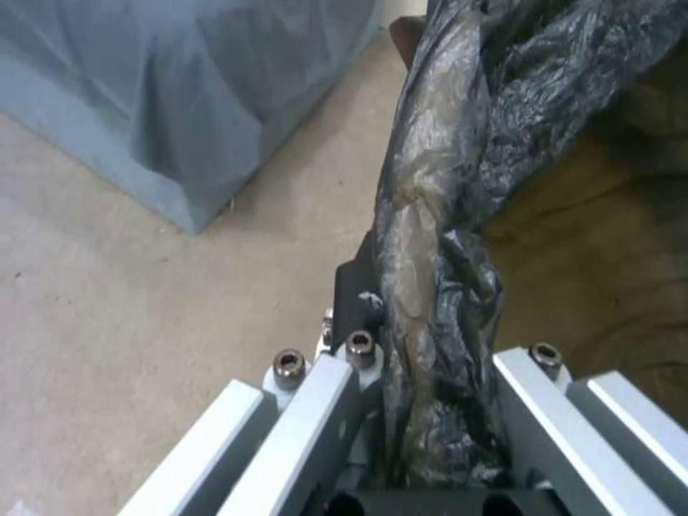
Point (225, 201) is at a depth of 0.623m.
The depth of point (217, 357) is 0.496m.
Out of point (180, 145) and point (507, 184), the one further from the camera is point (180, 145).
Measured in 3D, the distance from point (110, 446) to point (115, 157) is 0.345m.
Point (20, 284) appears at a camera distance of 0.525m.
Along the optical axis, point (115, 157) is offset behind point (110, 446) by 0.147m.
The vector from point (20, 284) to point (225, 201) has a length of 0.312m.
